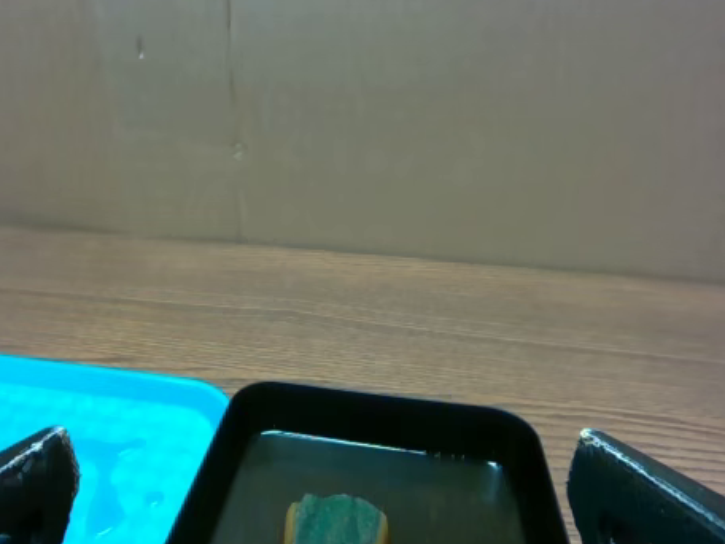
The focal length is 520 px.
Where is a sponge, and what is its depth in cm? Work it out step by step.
Position in the image: (336, 525)
Opposite edges: (286, 524), (387, 524)
Size in the image = 387 - 286 = 101 px
True size ≈ 5.1 cm
Depth = focal length * true size / size in the image = 520 * 5.1 / 101 = 26.3 cm
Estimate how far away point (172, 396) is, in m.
0.38
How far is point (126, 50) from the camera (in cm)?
57.0
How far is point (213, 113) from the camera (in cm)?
59.2
